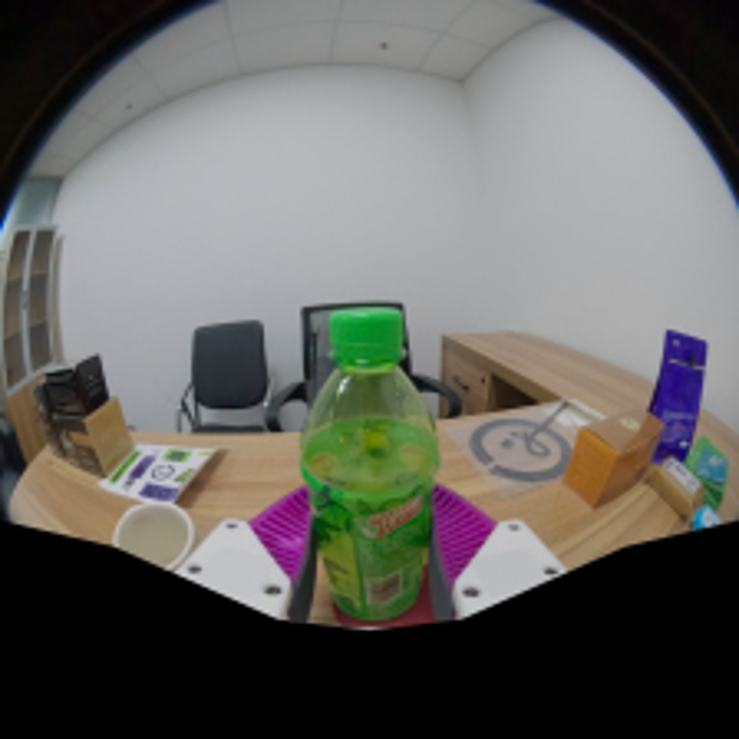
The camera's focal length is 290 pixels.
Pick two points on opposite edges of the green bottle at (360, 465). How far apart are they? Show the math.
Physical size ≈ 4.9 cm
Opposite edges: (301, 465), (437, 465)
Apparent size = 437 − 301 = 136 px
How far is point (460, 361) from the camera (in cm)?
105.5
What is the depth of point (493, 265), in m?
1.449
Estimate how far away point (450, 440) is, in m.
0.395
